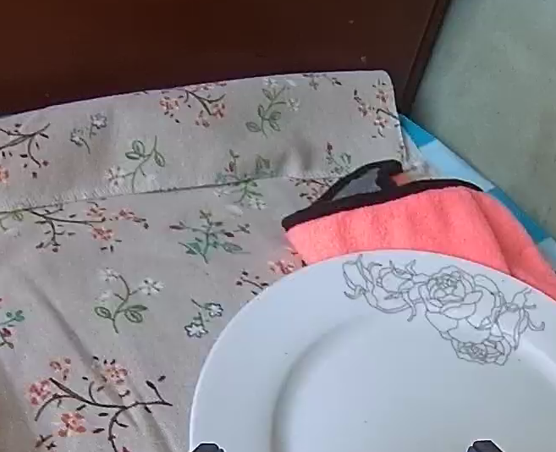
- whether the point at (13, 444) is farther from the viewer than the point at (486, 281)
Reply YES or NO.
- NO
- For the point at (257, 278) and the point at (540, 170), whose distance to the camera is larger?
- The point at (540, 170)
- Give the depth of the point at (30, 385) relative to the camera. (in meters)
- About 0.235 m
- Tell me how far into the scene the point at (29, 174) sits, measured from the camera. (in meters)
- About 0.321 m
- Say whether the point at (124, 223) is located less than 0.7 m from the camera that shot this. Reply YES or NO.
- YES
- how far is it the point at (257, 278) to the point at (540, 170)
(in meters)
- About 0.237 m
